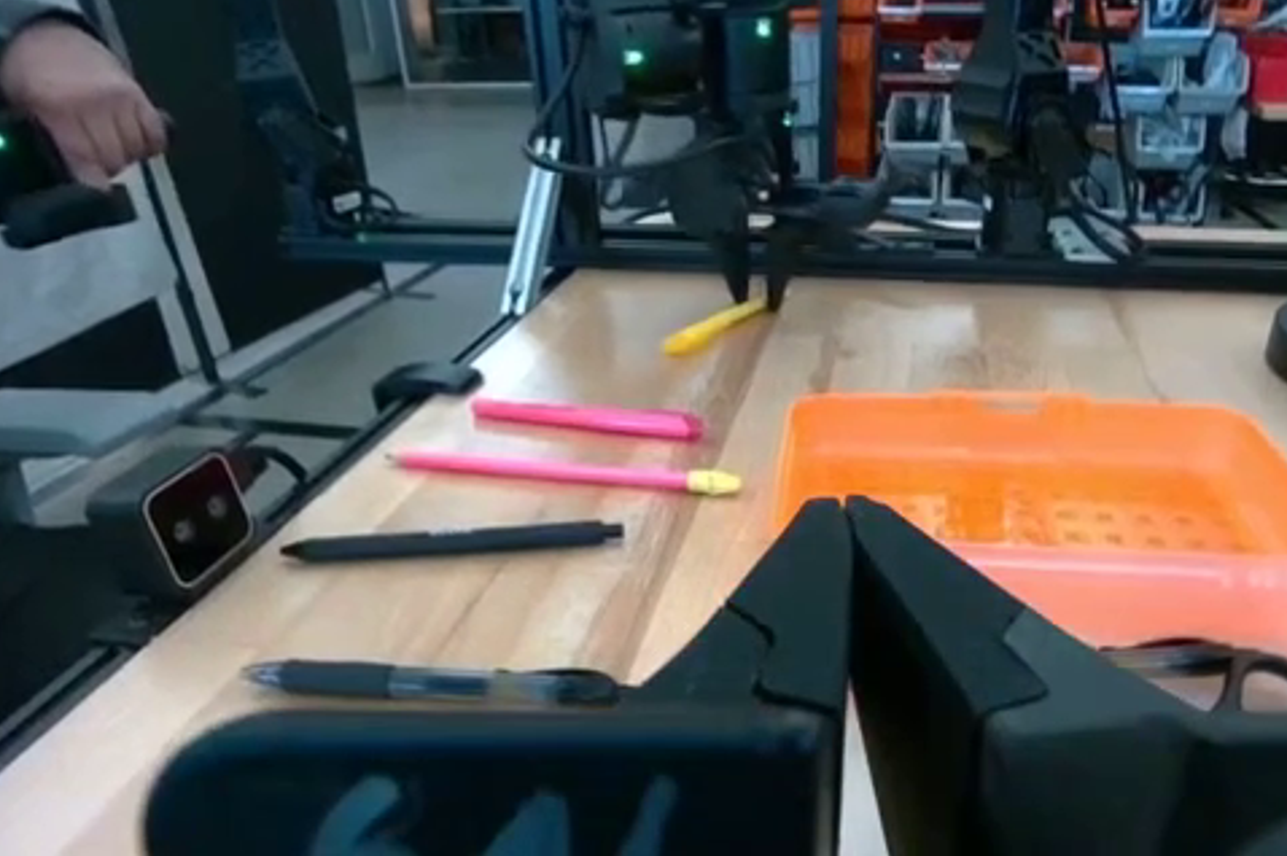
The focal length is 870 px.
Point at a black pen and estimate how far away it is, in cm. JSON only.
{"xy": [305, 676], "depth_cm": 30.3}
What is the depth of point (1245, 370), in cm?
52.8
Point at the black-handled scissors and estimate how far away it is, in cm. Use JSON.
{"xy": [1167, 658], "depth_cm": 29.5}
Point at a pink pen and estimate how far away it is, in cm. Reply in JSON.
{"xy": [671, 426], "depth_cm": 46.3}
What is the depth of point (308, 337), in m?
2.699
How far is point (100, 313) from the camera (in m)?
2.100
